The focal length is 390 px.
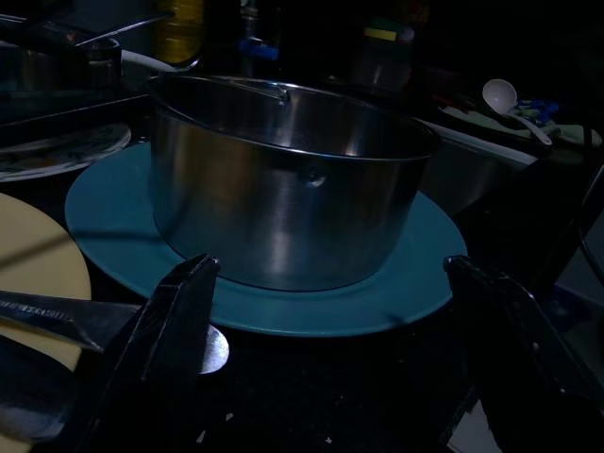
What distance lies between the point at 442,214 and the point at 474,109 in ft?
2.036

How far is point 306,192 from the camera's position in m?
0.154

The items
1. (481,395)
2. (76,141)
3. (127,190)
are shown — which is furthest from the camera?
(76,141)

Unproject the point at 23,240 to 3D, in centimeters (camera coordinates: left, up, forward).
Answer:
(11.9, -1.0, 15.6)

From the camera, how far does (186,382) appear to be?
0.077m

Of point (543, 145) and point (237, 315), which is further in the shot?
point (543, 145)

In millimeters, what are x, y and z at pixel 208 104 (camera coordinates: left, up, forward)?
(63, 71, 239)

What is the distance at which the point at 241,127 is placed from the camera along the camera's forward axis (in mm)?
257

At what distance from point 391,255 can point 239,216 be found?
9.4cm

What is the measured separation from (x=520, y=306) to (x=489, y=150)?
2.222 ft

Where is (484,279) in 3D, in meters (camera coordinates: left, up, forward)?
(-0.041, -0.015, 0.088)

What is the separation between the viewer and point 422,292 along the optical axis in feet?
0.596

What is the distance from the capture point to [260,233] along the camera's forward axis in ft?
0.533

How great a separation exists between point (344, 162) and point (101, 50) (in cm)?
22.1

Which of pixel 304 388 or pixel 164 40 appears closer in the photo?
pixel 304 388

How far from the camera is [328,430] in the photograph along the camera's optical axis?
0.127 meters

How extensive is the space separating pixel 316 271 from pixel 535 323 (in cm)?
10.7

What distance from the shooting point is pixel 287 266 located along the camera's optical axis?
16.8 cm

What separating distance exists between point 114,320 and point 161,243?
64 mm

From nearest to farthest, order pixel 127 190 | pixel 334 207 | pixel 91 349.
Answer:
pixel 91 349
pixel 334 207
pixel 127 190

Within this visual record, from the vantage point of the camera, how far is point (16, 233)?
0.158m

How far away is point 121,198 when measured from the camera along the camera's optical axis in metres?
0.207
